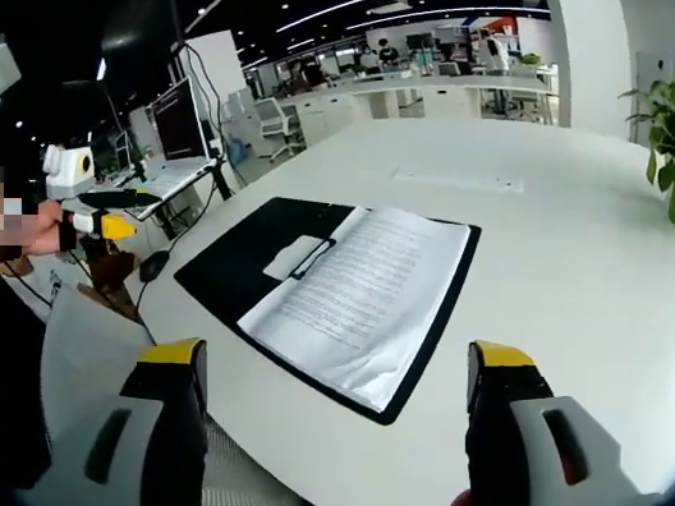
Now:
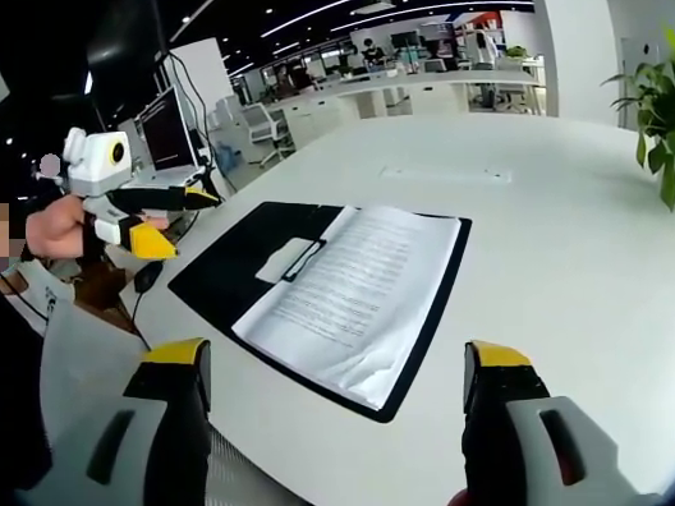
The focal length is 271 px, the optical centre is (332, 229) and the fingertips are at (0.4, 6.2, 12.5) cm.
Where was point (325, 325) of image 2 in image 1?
[332, 325]
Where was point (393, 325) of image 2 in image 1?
[399, 330]
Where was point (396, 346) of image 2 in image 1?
[401, 351]
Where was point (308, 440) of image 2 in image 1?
[309, 439]
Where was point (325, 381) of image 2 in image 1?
[329, 381]
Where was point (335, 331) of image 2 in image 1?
[342, 332]
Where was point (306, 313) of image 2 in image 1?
[313, 312]
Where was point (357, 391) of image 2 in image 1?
[360, 393]
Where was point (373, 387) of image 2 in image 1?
[377, 390]
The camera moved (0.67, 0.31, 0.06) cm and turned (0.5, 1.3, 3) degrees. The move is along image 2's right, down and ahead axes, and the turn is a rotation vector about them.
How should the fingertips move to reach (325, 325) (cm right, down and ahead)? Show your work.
Match in image 1: (332, 325)
Lens distortion: small
Corrected for the turn = (332, 325) rotated by (-0.5, -1.3, -3) degrees = (331, 328)
Parallax in x = 331 - 325 = 6 px, too small to triangulate
Depth ≈ 29.0 cm
Right of the camera ≈ -0.8 cm
Down from the camera ≈ 10.8 cm
From the fingertips = (right, down, depth) - fingertips = (-0.8, 10.8, 29.0) - (0.4, 6.2, 12.5) = (-1.2, 4.6, 16.5) cm
Would the fingertips close on that exact spot? no
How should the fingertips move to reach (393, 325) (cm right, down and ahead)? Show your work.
Match in image 1: (399, 330)
Lens distortion: small
Corrected for the turn = (399, 330) rotated by (-0.5, -1.3, -3) degrees = (398, 329)
Parallax in x = 398 - 393 = 5 px, too small to triangulate
Depth ≈ 26.4 cm
Right of the camera ≈ 6.4 cm
Down from the camera ≈ 10.0 cm
From the fingertips = (right, down, depth) - fingertips = (6.4, 10.0, 26.4) - (0.4, 6.2, 12.5) = (6.0, 3.8, 13.9) cm
Would the fingertips close on that exact spot? no
